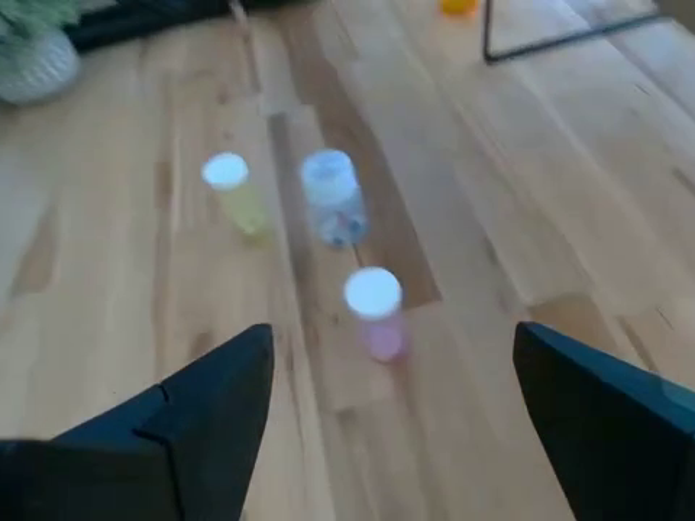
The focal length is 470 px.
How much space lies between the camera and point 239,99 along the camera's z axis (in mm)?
452

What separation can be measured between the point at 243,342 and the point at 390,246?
9.10 inches

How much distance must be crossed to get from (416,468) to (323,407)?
0.059 m

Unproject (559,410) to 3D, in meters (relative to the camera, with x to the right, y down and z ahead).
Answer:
(0.039, 0.028, 0.085)

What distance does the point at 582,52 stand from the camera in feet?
1.330

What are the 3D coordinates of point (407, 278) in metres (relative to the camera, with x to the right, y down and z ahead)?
(0.039, 0.012, 0.300)

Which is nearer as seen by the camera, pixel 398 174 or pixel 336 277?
pixel 336 277

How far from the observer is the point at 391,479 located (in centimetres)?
23.2

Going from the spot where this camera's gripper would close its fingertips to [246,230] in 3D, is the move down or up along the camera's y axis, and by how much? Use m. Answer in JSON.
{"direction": "up", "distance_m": 0.041}

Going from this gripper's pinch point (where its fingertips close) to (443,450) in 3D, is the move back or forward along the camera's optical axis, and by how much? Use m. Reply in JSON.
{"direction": "forward", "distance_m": 0.127}

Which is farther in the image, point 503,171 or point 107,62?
point 107,62

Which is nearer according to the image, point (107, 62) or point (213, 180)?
point (213, 180)

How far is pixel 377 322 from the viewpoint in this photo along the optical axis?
0.229m

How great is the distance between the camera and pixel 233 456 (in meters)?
0.080

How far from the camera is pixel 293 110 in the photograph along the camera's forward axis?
16.81 inches

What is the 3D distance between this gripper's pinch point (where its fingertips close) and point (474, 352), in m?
0.169

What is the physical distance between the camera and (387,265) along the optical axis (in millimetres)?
309

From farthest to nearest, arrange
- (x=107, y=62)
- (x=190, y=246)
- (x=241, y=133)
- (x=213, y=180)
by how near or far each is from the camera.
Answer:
(x=107, y=62) > (x=241, y=133) > (x=190, y=246) > (x=213, y=180)

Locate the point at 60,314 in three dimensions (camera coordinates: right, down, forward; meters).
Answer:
(-0.203, 0.038, 0.331)

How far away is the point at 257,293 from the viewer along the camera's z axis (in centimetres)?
31.4

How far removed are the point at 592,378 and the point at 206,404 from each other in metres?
0.061

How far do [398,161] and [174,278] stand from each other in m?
0.189

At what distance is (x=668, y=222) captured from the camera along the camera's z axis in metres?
0.292

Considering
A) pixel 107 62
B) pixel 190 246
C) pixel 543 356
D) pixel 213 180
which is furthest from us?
pixel 107 62

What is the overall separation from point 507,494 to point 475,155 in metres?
0.235

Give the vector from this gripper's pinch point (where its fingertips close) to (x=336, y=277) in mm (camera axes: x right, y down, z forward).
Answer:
(-19, -8, 201)

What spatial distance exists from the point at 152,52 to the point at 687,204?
1.771 ft
